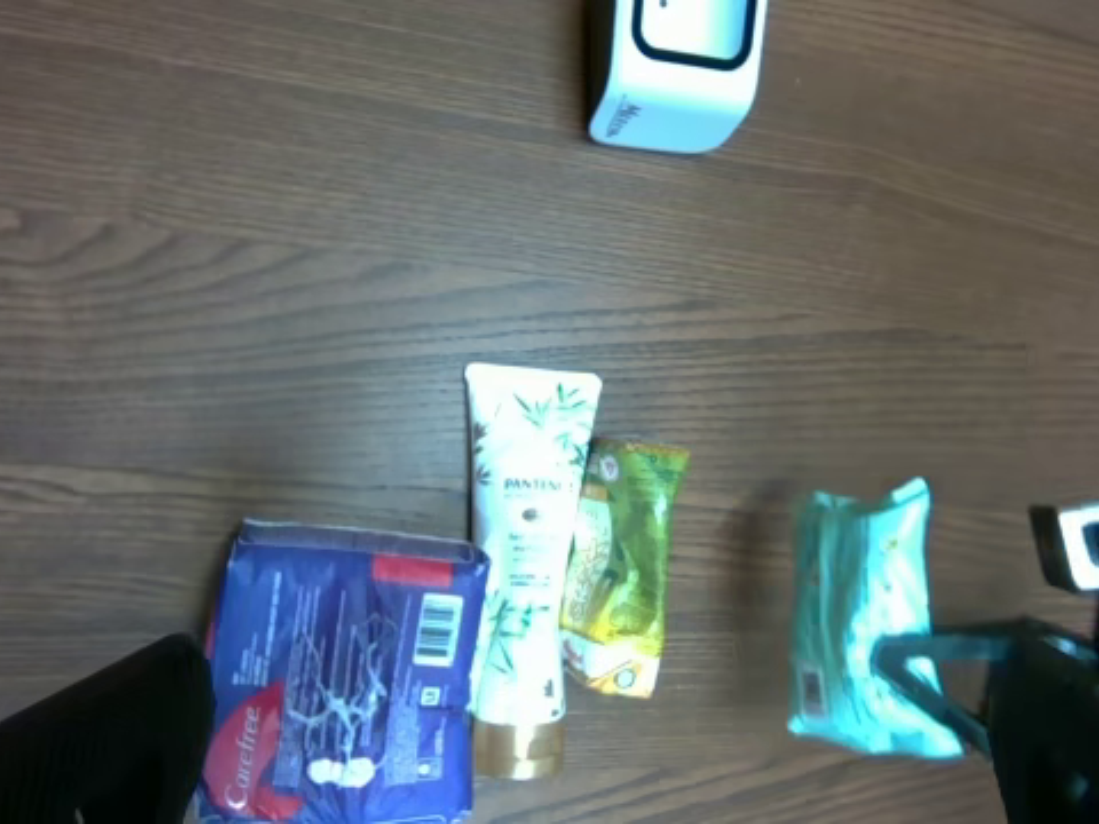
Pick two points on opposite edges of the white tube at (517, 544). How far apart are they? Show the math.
True size: about 21.2 cm
Endpoints: (496, 774), (534, 368)
Size in pixels = sqrt((534 - 496)^2 + (774 - 368)^2) = 408 px
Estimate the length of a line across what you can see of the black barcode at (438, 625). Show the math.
True size: about 3.3 cm
Endpoints: (432, 665), (444, 595)
Size in pixels = sqrt((444 - 432)^2 + (665 - 595)^2) = 71 px
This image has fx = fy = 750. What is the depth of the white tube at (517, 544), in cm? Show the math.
Depth = focal length * true size / size in pixels = 750 * 21.2 / 408 = 39.0 cm
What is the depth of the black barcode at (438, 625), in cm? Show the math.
Depth = focal length * true size / size in pixels = 750 * 3.3 / 71 = 34.9 cm
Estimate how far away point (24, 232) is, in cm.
35.9
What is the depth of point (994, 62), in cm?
55.8
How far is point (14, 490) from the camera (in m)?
0.349
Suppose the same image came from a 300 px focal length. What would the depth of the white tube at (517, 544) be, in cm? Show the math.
Depth = focal length * true size / size in pixels = 300 * 21.2 / 408 = 15.6 cm
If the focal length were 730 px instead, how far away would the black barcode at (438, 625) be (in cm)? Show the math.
Depth = focal length * true size / size in pixels = 730 * 3.3 / 71 = 33.9 cm
